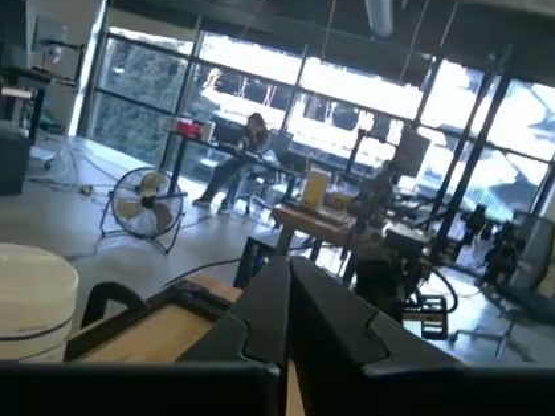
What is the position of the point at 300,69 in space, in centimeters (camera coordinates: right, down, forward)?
(24.0, -151.9, 470.6)

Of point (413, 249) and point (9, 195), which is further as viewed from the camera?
point (9, 195)

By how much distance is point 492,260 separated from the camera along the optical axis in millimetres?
2039

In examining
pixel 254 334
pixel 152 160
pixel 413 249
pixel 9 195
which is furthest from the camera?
pixel 152 160

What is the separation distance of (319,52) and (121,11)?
247.0cm

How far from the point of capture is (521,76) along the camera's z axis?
434.0 centimetres

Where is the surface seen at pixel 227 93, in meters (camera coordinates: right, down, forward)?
(-0.581, -1.306, 4.855)

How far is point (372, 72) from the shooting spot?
15.043 feet

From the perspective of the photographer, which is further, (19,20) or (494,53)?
(494,53)

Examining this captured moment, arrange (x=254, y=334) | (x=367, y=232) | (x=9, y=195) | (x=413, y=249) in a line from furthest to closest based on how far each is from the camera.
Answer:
(x=9, y=195)
(x=367, y=232)
(x=413, y=249)
(x=254, y=334)

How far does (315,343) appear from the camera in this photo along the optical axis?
0.258 ft

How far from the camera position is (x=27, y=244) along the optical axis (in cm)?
279.4

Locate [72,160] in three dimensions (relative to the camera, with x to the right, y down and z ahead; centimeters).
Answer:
(-230.9, -52.7, 468.0)

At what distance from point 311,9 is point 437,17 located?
130.8 centimetres

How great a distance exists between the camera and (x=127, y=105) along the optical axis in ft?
16.589

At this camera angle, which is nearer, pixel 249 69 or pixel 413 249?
pixel 413 249

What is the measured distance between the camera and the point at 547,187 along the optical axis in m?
4.283

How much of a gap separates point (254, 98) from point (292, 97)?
0.420 m

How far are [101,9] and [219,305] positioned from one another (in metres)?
5.160

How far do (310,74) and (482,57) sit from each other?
1736 mm

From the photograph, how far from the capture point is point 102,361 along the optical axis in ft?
1.963

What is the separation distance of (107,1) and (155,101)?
4.494ft

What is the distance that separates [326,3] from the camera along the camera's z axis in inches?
182.69
